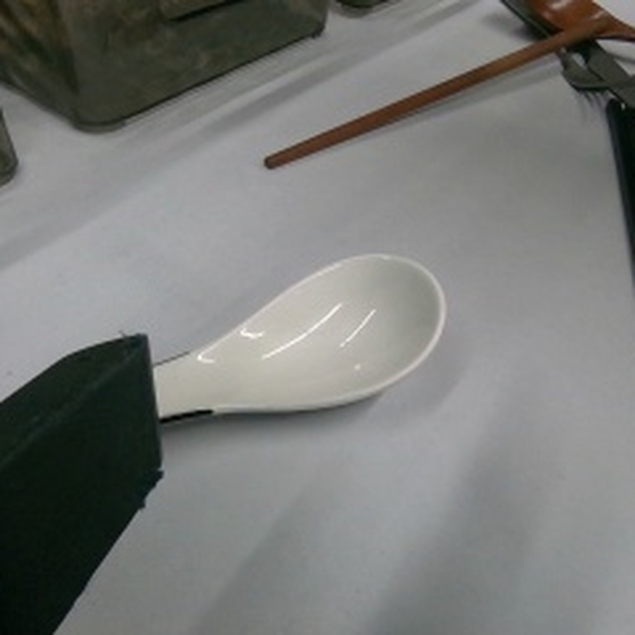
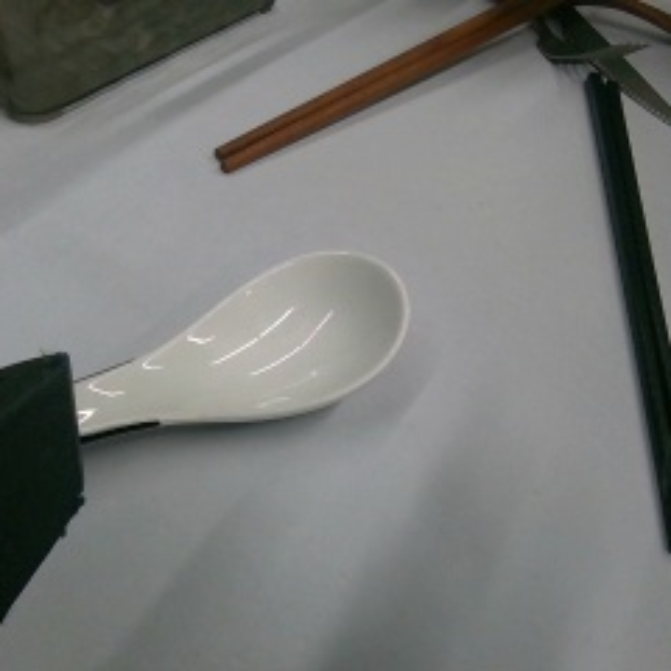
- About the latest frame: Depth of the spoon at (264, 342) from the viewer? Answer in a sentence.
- The spoon at (264, 342) lies at roughly 15.2cm from the camera.
